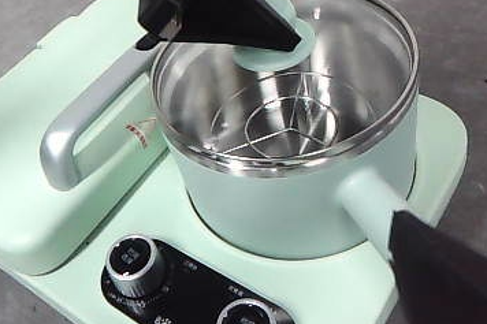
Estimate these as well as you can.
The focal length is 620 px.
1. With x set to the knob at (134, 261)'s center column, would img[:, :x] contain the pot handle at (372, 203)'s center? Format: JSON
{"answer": "no"}
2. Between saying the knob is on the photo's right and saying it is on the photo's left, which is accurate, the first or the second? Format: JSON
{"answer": "the second"}
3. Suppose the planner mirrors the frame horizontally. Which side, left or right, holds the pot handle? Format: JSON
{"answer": "left"}
